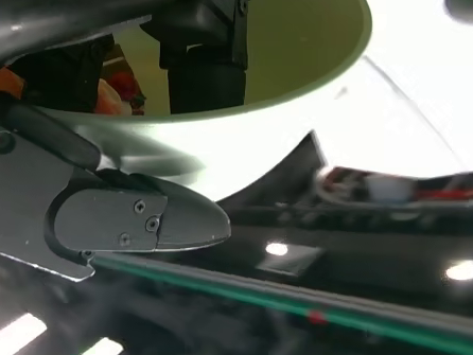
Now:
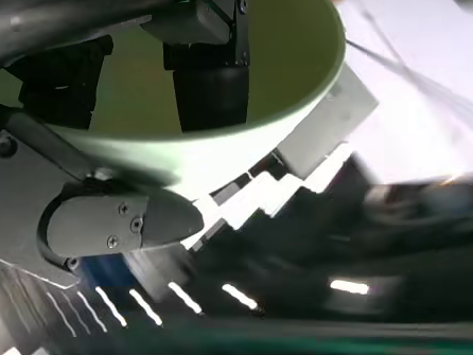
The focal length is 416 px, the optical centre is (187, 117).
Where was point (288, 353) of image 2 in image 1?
[210, 298]
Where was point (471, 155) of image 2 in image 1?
[418, 155]
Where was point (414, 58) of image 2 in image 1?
[391, 53]
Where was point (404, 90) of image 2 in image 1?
[374, 82]
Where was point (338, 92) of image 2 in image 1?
hidden
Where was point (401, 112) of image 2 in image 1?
[366, 102]
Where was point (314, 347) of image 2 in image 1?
[234, 297]
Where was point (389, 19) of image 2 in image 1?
[379, 10]
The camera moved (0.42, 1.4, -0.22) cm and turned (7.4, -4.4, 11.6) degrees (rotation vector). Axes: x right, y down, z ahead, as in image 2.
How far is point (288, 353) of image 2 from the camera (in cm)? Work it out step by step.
Match in image 1: (210, 298)
Lens distortion: small
Without the rotation = (210, 298) rotated by (-7.4, 4.4, -11.6) degrees = (289, 356)
Shift in y = 356 - 353 = 3 px, too small to triangulate
Depth ≈ 453.7 cm
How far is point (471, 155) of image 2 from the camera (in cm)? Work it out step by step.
Match in image 1: (418, 155)
Lens distortion: small
Without the rotation = (418, 155) rotated by (-7.4, 4.4, -11.6) degrees = (474, 159)
Shift in y = 159 - 155 = 4 px, too small to triangulate
Depth ≈ 172.4 cm
